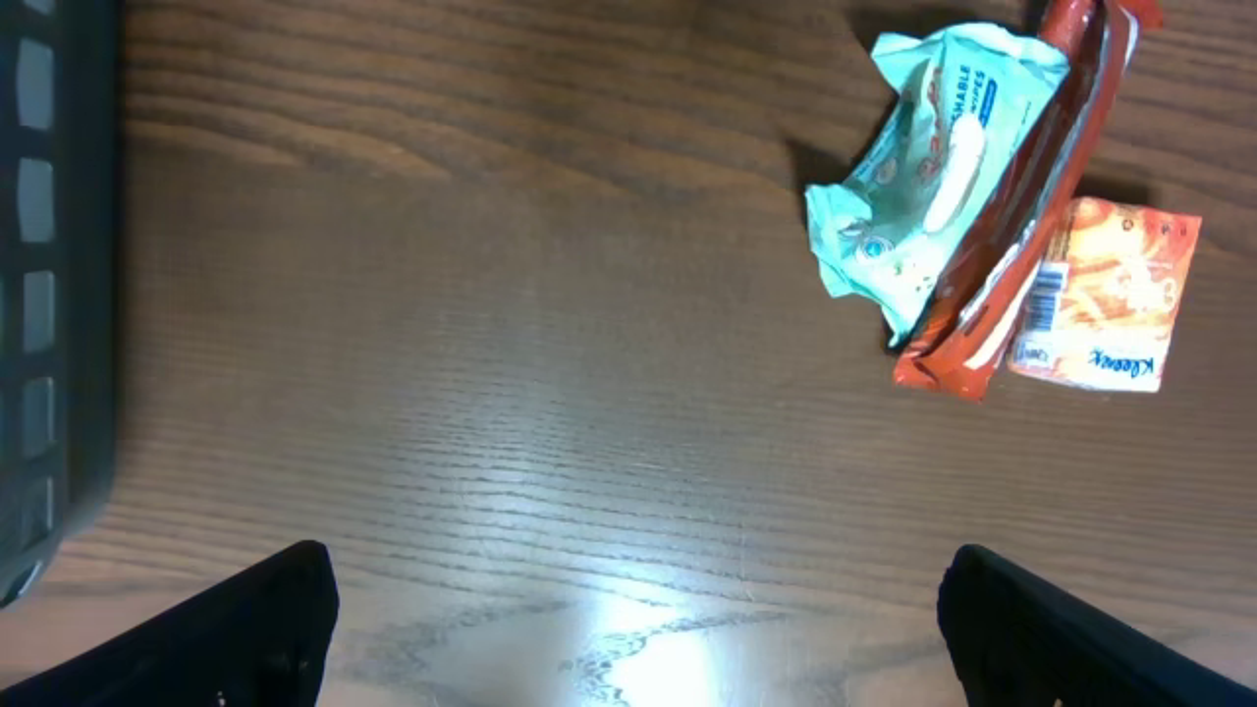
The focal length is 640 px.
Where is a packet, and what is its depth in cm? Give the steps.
Pixel: (1106, 293)
Edge pixels: (1081, 385), (1127, 206)
Apparent size = √((1127 − 1081)² + (385 − 206)²) = 185 px
Real size ≈ 7.2 cm
Depth = focal length × real size ÷ apparent size = 640 × 7.2 ÷ 185 = 24.9 cm
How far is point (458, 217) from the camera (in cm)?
26.7
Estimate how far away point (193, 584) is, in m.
0.283
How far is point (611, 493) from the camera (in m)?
0.285
